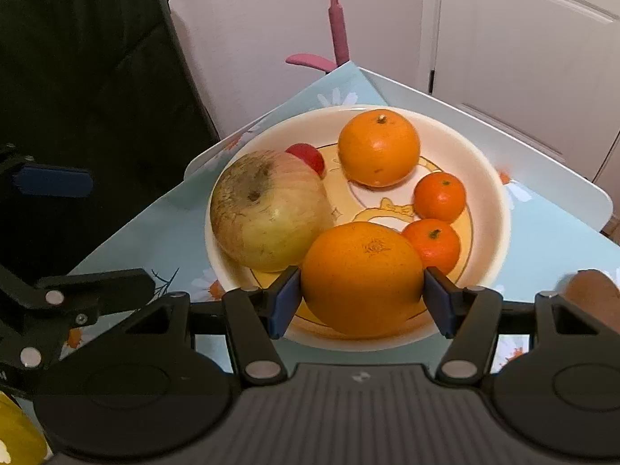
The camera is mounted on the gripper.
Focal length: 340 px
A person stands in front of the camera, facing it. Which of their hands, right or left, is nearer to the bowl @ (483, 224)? left
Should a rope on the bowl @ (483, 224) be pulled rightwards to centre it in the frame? no
